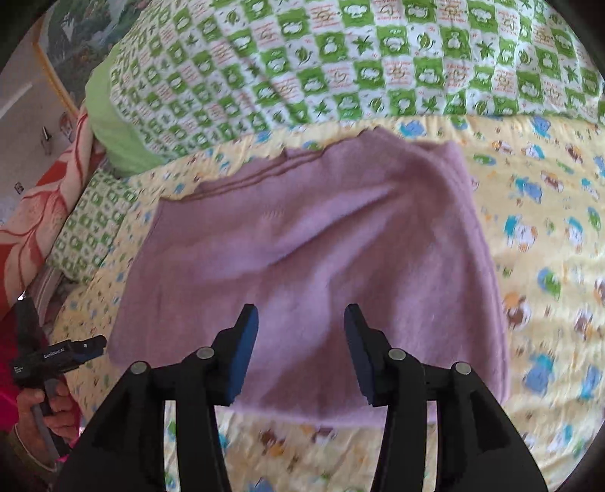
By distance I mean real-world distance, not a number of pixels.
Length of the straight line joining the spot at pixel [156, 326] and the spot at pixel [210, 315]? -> 88 millimeters
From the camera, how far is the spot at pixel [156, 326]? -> 232 millimeters
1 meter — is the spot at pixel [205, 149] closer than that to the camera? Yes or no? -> yes
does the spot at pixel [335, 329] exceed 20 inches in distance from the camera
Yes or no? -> no
